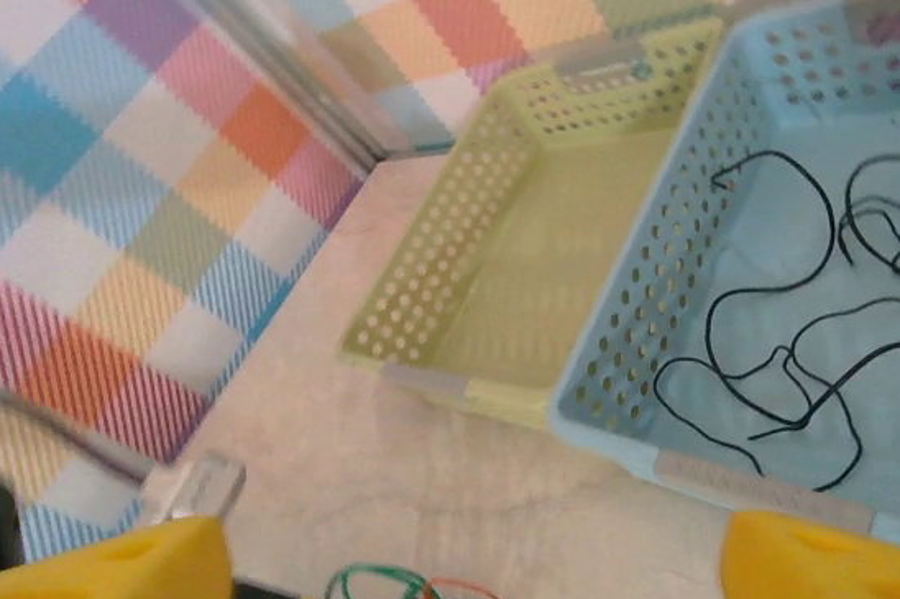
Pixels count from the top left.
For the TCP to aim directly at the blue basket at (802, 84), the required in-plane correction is 21.2 centimeters to the right and 1.8 centimeters up.
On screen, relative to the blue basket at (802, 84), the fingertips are lower.
